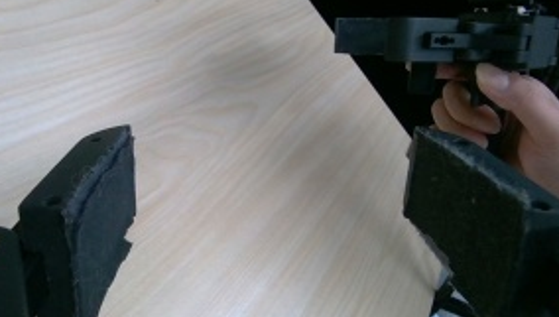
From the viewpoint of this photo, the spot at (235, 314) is 257 mm away.
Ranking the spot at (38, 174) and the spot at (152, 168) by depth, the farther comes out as the spot at (152, 168).
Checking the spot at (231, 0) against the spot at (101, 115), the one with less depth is the spot at (101, 115).
